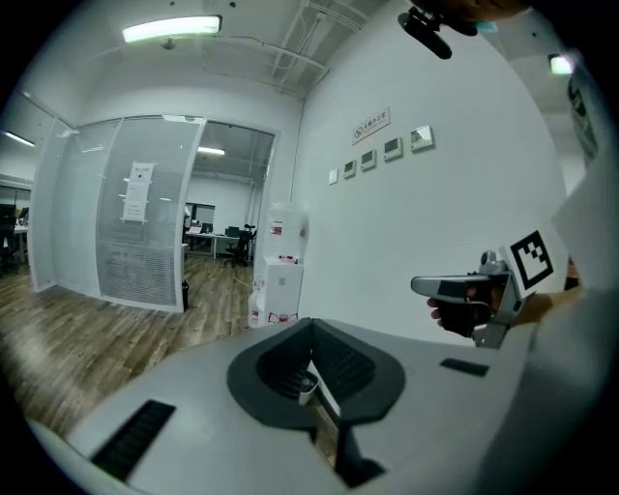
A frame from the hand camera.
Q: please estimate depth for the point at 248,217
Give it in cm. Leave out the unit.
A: 441.1
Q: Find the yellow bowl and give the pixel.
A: not in this picture
